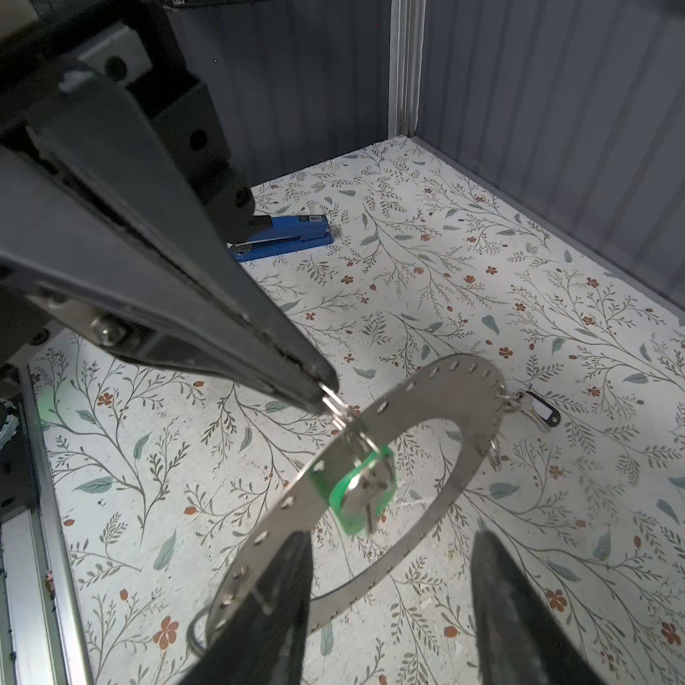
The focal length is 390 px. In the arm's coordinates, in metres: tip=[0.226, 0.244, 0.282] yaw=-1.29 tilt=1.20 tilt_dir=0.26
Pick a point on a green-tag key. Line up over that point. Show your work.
Green-tag key: at (358, 486)
Going straight down, the gripper lands at: (373, 653)
Gap right in the image ≈ -0.008 m
Gap up in the image ≈ 0.015 m
Image right, in the arm's axes = (cos(yaw), sin(yaw)) = (cos(-1.29), sin(-1.29)) = (0.277, -0.961)
Image up, in the arm's axes = (-sin(yaw), cos(yaw)) = (0.961, 0.277)
Move = gap right · image right + gap up · image up = -0.008 · (0.277, -0.961) + 0.015 · (0.961, 0.277) = (0.012, 0.012) m
Target = tip + move = (0.226, 0.244) + (0.012, 0.012) = (0.238, 0.256) m
Length of the move = √(0.012² + 0.012²) = 0.017 m
Lined up before the move (within 0.02 m)? 0.017 < 0.02, so yes
